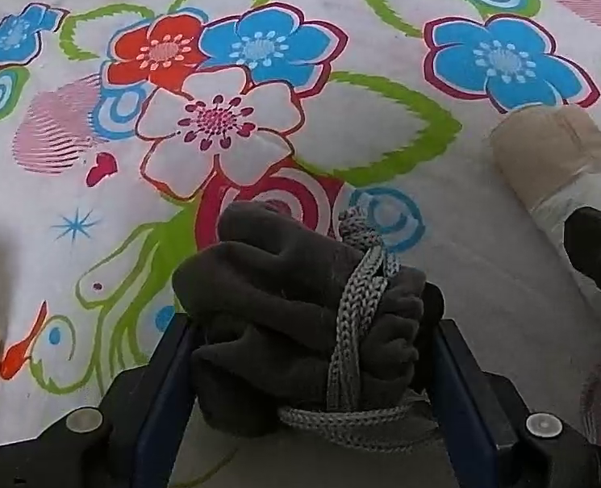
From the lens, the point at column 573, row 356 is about 12.6 centimetres away.
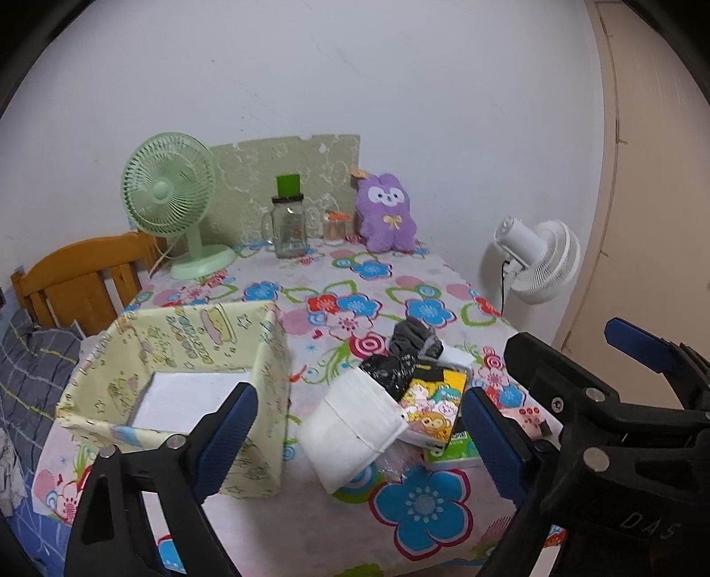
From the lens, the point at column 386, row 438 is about 18.5 centimetres away.
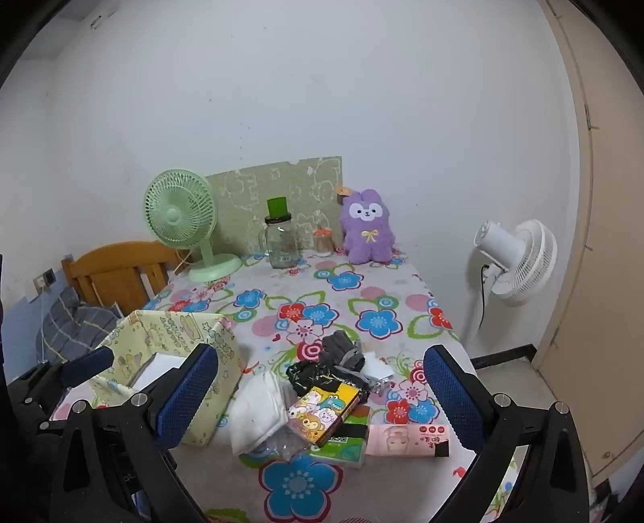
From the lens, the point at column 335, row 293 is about 51.9 centimetres away.
